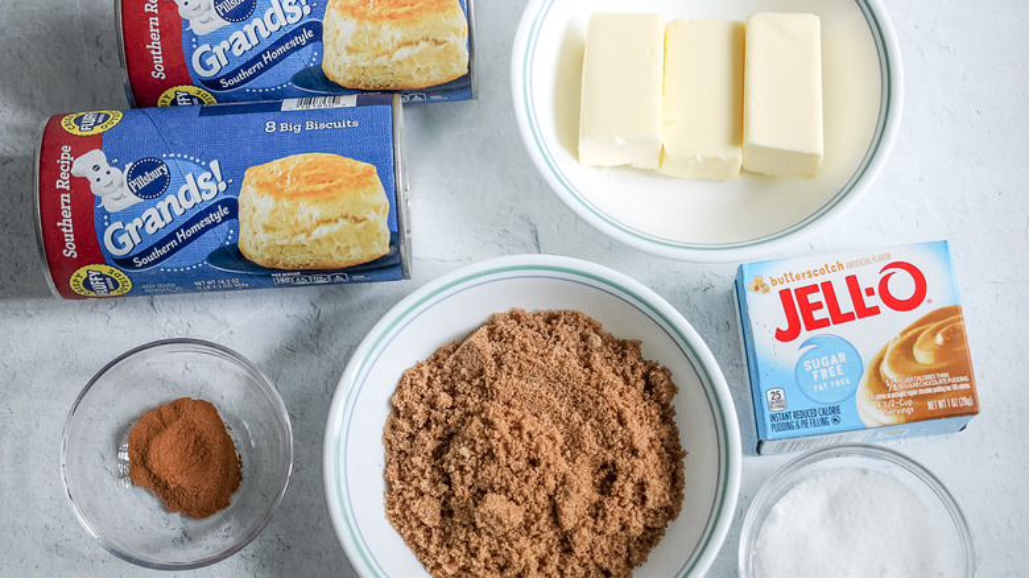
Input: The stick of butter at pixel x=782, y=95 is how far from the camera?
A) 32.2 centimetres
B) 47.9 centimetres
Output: B
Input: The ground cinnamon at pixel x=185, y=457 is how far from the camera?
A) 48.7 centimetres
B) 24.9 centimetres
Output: A
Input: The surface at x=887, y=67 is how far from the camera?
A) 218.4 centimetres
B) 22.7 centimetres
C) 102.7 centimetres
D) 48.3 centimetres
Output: D
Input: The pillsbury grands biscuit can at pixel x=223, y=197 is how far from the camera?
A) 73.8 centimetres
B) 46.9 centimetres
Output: B
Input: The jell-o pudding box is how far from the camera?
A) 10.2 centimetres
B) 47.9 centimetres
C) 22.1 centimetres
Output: B
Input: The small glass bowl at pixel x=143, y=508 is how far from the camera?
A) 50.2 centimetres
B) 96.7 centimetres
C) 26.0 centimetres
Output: A
